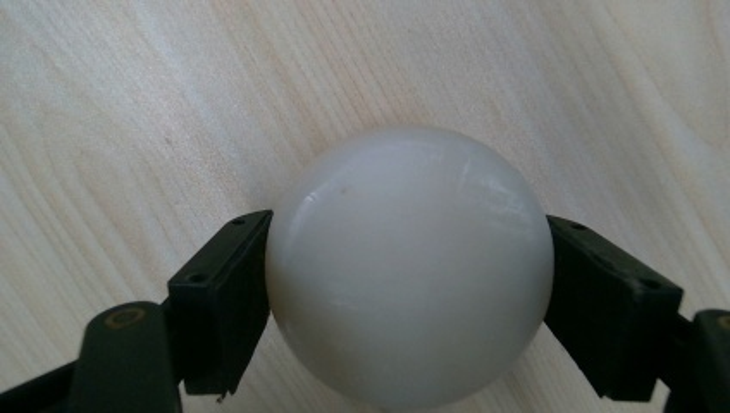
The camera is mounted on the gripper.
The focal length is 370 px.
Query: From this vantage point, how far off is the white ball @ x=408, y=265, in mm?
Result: About 73 millimetres.
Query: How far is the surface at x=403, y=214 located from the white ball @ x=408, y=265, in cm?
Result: About 1.0 centimetres.
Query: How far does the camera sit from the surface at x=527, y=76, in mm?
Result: About 107 millimetres.
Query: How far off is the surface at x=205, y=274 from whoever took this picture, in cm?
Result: About 6.8 centimetres.
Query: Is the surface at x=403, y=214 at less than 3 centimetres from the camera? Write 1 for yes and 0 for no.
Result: 0
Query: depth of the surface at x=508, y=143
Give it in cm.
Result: About 11.0 centimetres.
